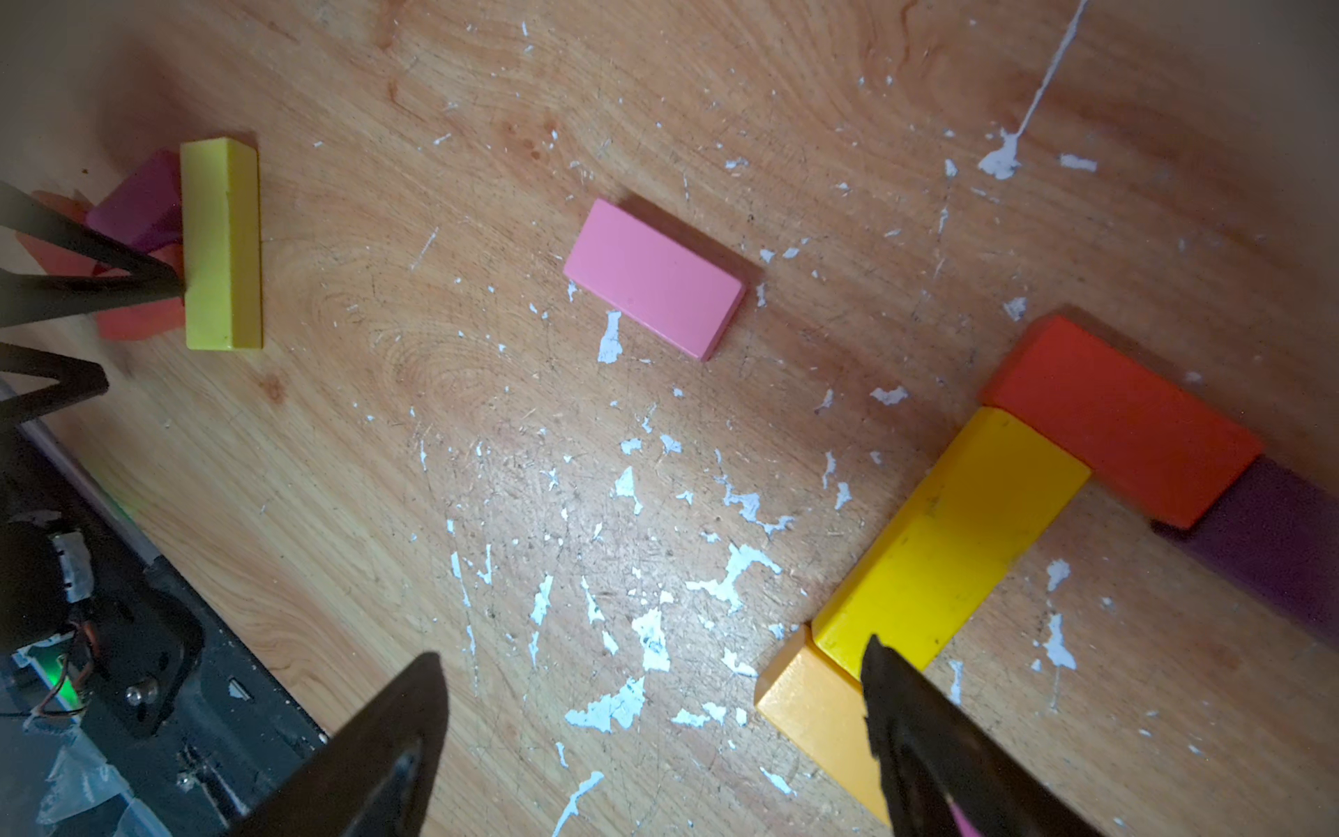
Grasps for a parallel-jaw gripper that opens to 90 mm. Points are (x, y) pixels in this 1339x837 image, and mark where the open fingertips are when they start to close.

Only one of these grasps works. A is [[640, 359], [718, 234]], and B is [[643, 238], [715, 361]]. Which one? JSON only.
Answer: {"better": "A", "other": "finger_hits_object"}

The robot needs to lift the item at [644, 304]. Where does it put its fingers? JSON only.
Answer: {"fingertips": [[624, 349], [693, 218]]}

